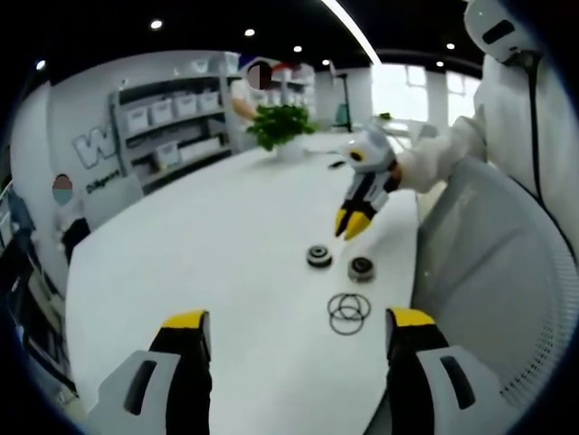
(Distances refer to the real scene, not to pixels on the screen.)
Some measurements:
Going straight from the spot at pixel column 365, row 102 to the spot at pixel column 360, row 111 covers 1.0 feet.
The nearer to the camera, of the spot at pixel column 360, row 111 and the spot at pixel column 141, row 177, is the spot at pixel column 141, row 177.
In camera coordinates, the spot at pixel column 368, row 98 has a depth of 13.1 feet.
